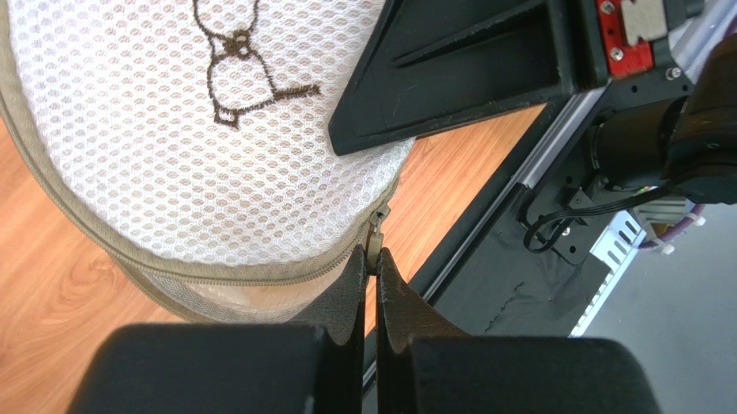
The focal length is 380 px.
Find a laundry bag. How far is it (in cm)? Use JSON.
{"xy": [173, 94], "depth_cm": 12.2}
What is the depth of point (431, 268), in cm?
28.5
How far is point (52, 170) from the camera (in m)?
0.122
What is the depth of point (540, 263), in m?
0.303
